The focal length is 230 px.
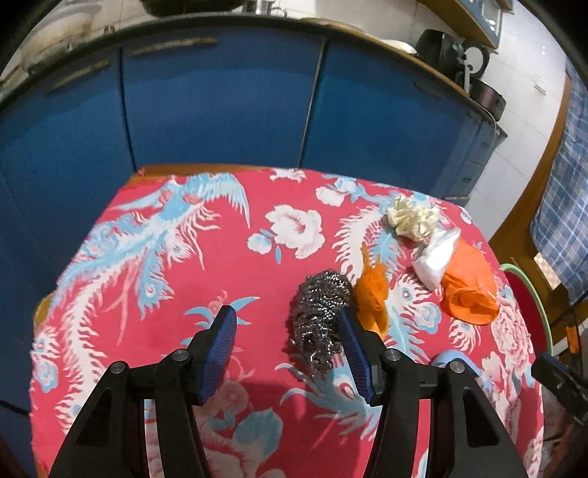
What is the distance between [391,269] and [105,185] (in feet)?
1.756

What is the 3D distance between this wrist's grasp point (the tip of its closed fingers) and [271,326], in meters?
0.036

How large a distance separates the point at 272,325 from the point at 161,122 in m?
0.409

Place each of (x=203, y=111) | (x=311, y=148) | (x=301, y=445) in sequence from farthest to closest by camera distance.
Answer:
(x=311, y=148) → (x=203, y=111) → (x=301, y=445)

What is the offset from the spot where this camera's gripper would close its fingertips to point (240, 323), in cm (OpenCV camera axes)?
(-3.5, 1.7, 2.6)

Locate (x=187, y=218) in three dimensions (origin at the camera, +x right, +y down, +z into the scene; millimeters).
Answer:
(-106, -35, 219)

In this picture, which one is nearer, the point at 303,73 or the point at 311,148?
the point at 303,73

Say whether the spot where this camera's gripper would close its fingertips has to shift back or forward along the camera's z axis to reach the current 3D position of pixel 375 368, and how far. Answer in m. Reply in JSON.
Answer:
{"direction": "back", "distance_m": 0.060}

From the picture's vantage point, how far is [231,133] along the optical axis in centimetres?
40.8

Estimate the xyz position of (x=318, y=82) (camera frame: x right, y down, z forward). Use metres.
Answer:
(0.062, -0.357, 0.380)

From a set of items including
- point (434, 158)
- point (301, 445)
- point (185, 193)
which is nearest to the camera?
point (301, 445)

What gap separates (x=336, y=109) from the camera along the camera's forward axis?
1.446ft

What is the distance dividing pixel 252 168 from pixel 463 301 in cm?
30.7

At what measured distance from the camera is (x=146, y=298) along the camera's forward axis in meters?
0.155

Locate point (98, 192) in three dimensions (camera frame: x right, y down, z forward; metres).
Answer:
(-0.412, -0.128, 0.349)

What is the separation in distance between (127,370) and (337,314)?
4.35 inches

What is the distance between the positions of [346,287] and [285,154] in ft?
1.440

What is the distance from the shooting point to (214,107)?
0.351 m

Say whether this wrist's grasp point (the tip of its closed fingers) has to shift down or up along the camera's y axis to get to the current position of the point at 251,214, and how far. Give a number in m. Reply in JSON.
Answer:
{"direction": "up", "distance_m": 0.074}

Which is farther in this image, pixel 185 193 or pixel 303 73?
pixel 303 73

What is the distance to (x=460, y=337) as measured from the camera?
163 mm

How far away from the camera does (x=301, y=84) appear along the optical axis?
14.60 inches

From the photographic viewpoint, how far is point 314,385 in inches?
5.23

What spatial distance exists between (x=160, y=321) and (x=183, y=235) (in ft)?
0.295

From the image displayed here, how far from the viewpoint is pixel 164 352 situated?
131 mm

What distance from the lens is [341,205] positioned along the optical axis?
265 millimetres
